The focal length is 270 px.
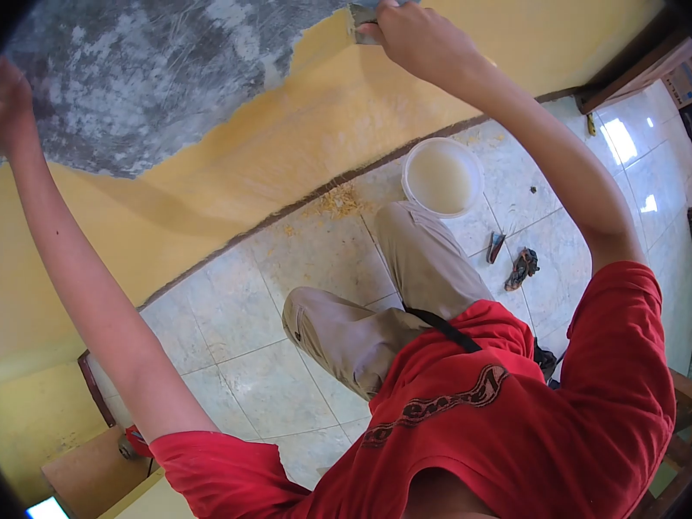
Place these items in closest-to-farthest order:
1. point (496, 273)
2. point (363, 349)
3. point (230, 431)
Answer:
point (363, 349) < point (496, 273) < point (230, 431)

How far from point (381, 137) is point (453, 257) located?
336mm

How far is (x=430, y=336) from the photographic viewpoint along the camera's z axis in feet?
1.606

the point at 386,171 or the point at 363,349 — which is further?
the point at 386,171

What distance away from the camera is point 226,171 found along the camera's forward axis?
0.428m

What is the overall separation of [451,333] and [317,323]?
0.300 meters

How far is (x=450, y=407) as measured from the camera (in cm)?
22.9

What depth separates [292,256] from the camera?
88.2 cm

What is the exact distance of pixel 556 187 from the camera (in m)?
0.206

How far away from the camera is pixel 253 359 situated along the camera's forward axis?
0.945 m

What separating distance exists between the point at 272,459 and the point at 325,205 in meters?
0.743

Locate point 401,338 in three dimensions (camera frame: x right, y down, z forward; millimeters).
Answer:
(123, 175, 561)

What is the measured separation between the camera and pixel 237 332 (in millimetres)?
957

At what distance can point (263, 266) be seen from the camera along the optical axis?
91.3 centimetres

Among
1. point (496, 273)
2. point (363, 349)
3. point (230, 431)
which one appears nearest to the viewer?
point (363, 349)

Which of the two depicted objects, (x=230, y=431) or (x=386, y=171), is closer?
(x=386, y=171)

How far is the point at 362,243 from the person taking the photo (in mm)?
848

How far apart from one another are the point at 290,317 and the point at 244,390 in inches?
23.11

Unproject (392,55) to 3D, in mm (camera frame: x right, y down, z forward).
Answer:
(45, -200, 201)

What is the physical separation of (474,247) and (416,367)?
1.635 feet

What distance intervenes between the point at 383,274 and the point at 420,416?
614mm

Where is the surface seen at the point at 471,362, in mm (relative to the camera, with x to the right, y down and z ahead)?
(158, 130, 290)
